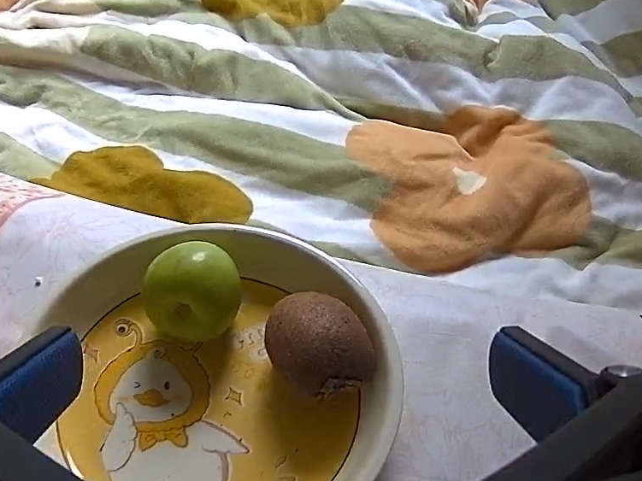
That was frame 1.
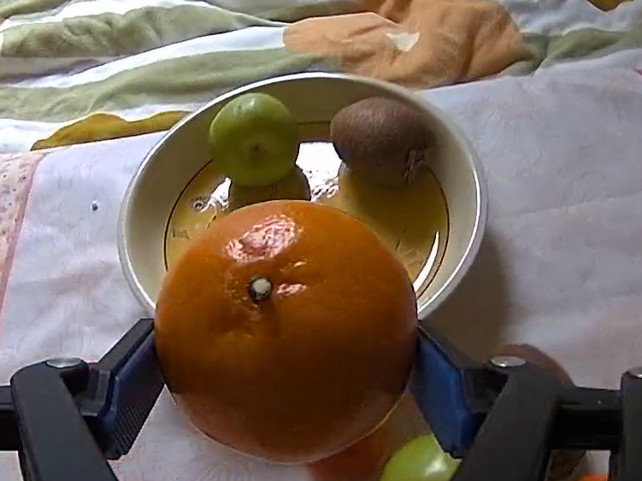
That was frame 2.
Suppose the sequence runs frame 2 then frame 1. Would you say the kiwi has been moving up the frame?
no

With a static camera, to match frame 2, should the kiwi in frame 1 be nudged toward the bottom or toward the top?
toward the top

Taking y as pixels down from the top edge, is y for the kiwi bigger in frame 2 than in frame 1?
no

